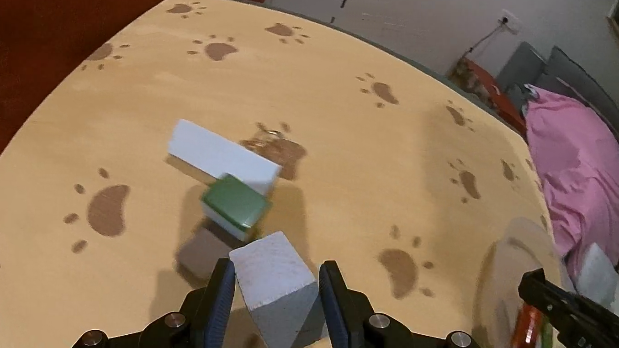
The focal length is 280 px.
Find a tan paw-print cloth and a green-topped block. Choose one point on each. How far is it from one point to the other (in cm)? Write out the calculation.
Tan paw-print cloth: pixel (407, 182), depth ≈ 26.8 cm
Green-topped block: pixel (230, 203), depth ≈ 18.0 cm
Gap in the image plane ≈ 16.6 cm
Depth gap = 26.8 − 18.0 = 8.8 cm
Straight-line distance = √(gap in the image plane² + depth gap²) = √(16.6² + 8.8²) = 18.8 cm
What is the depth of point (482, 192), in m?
0.295
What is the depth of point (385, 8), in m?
1.241
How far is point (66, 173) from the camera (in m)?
0.193
